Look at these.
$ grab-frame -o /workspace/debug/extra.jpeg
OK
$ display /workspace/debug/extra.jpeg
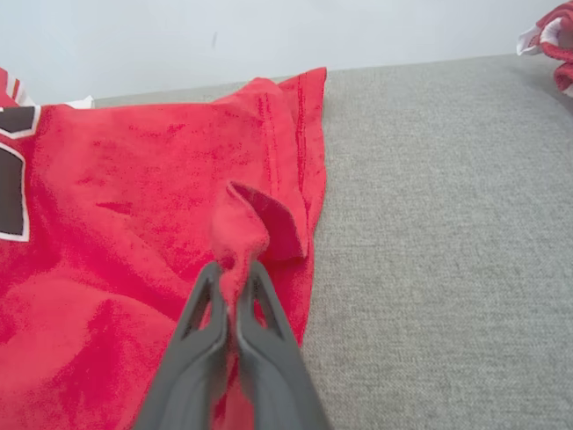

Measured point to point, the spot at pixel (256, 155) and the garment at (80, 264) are 10.9 cm apart.
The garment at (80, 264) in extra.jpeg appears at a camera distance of 18.2 cm.
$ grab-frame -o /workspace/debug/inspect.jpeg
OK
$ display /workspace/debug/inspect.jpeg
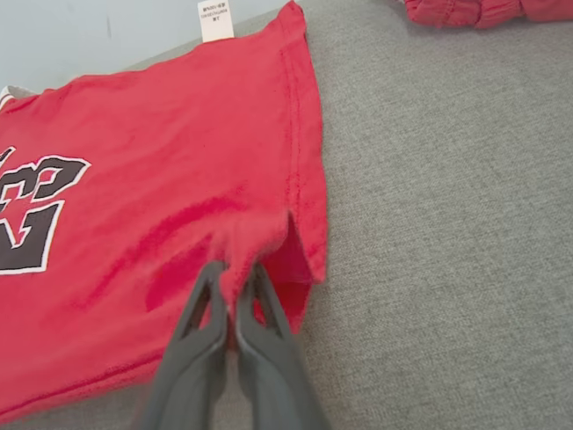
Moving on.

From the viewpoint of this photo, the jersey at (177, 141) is 25.9 cm away.
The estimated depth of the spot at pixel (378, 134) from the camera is 22.5 cm.
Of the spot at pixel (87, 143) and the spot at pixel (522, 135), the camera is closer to the spot at pixel (522, 135).
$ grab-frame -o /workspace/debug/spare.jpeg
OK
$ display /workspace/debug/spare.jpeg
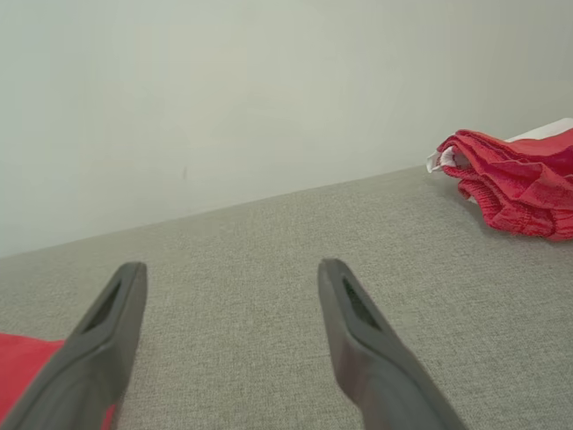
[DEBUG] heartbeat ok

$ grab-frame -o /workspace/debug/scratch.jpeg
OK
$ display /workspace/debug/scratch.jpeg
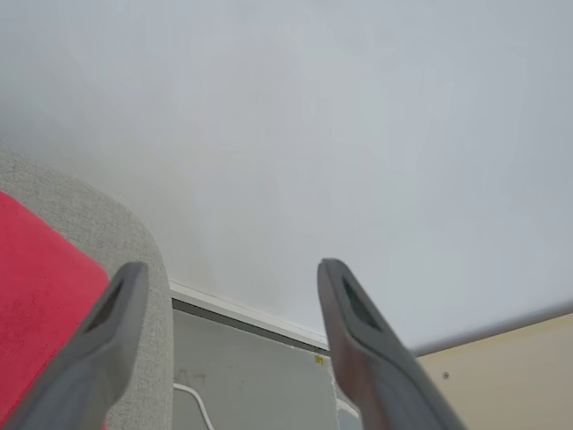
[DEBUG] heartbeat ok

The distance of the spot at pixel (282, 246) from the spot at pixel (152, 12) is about 29.6 cm.
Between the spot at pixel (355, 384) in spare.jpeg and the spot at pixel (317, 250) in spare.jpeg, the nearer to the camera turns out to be the spot at pixel (355, 384) in spare.jpeg.
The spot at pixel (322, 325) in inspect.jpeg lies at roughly 16.0 cm from the camera.
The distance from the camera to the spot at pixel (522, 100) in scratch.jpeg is 41.5 cm.
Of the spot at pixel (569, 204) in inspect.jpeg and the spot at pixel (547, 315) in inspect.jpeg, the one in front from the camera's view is the spot at pixel (547, 315) in inspect.jpeg.
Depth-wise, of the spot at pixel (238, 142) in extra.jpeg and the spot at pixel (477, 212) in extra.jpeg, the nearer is the spot at pixel (477, 212) in extra.jpeg.
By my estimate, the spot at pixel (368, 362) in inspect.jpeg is 14.8 cm from the camera.
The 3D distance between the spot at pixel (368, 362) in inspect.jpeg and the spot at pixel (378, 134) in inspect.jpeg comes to 12.0 cm.
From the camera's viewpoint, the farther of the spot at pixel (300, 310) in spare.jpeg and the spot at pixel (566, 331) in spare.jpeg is the spot at pixel (300, 310) in spare.jpeg.
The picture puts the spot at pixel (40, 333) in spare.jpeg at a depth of 29.5 cm.
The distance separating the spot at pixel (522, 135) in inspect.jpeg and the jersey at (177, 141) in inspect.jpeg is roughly 17.9 cm.
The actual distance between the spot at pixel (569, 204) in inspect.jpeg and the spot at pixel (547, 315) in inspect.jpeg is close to 5.1 cm.
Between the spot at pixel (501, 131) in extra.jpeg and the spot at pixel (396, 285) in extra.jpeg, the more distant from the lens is the spot at pixel (501, 131) in extra.jpeg.
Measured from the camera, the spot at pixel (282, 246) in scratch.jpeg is 53.3 cm away.
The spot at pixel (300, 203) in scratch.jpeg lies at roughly 48.2 cm from the camera.
